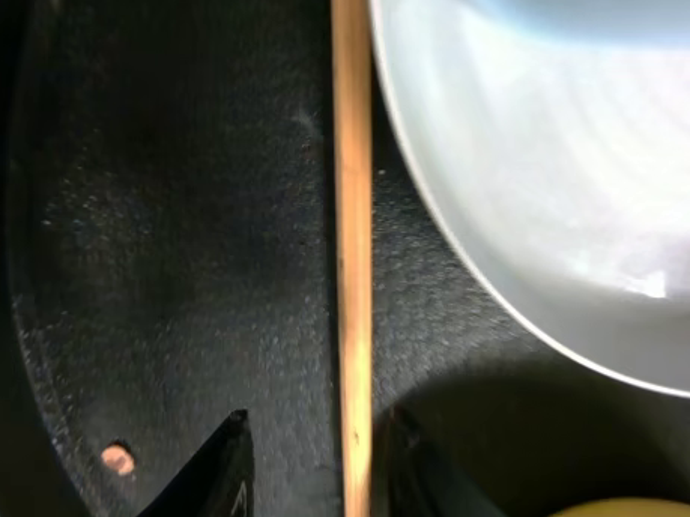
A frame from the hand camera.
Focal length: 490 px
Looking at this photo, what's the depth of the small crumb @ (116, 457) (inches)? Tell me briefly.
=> Seen from the camera, the small crumb @ (116, 457) lies at a depth of 5.1 in.
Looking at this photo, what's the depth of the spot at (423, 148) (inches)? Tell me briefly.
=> Seen from the camera, the spot at (423, 148) lies at a depth of 3.8 in.
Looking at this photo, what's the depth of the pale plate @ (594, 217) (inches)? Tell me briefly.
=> Seen from the camera, the pale plate @ (594, 217) lies at a depth of 4.7 in.
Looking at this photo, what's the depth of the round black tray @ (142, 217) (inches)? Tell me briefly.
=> Seen from the camera, the round black tray @ (142, 217) lies at a depth of 4.4 in.
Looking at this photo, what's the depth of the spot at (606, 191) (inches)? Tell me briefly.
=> Seen from the camera, the spot at (606, 191) lies at a depth of 4.6 in.
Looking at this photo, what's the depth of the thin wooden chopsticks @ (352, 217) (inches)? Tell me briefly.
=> Seen from the camera, the thin wooden chopsticks @ (352, 217) lies at a depth of 4.4 in.
